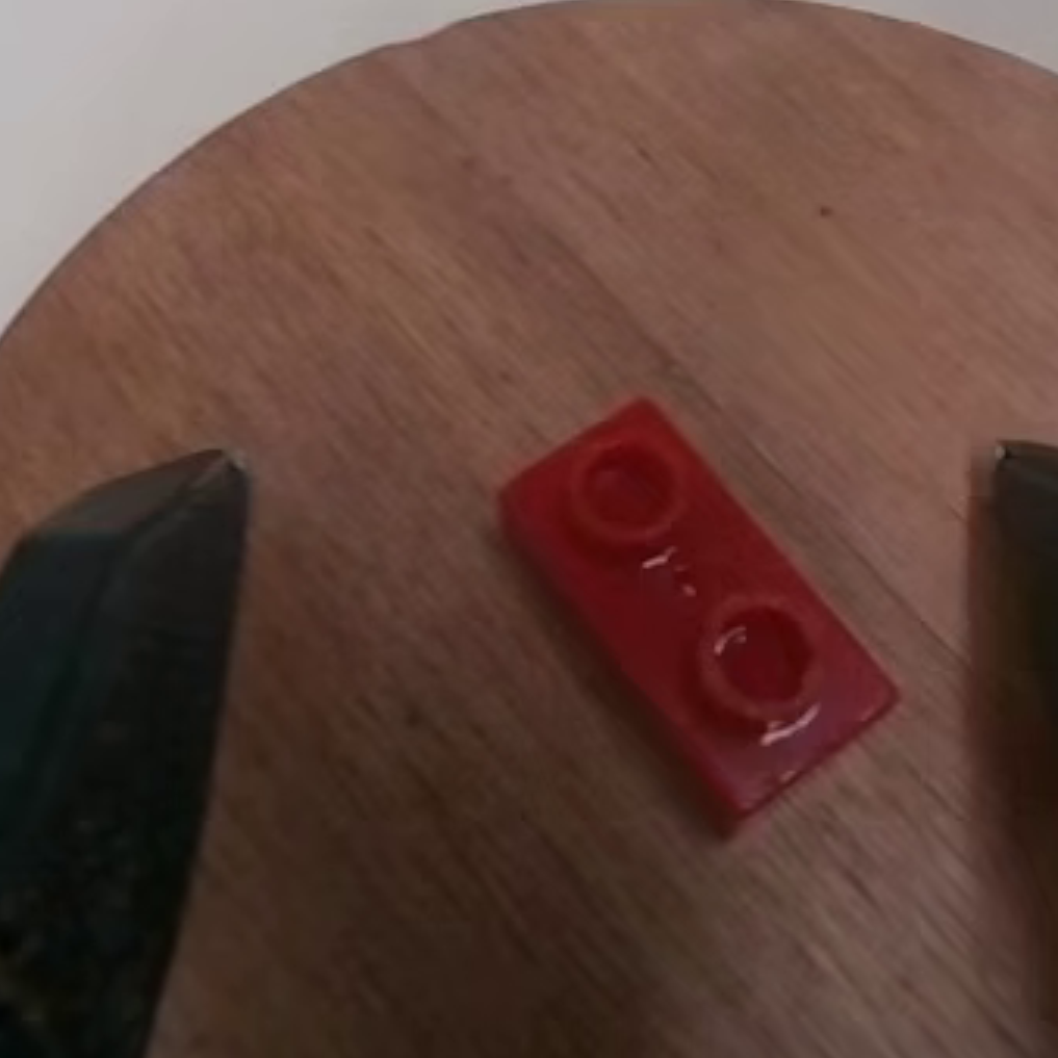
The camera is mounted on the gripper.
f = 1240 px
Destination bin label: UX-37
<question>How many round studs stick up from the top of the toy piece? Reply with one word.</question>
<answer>Two</answer>
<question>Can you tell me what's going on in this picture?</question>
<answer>A small red toy brick lies on a round wooden surface between the two dark fingers of an open gripper.</answer>
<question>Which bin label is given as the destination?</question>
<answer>The destination bin label is UX-37.</answer>
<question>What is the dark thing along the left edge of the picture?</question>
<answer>It looks like one of the gripper's dark, pointed fingers.</answer>
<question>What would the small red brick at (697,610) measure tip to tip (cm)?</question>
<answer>~3.2 cm</answer>
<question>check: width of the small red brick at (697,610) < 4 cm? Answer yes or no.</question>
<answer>yes</answer>
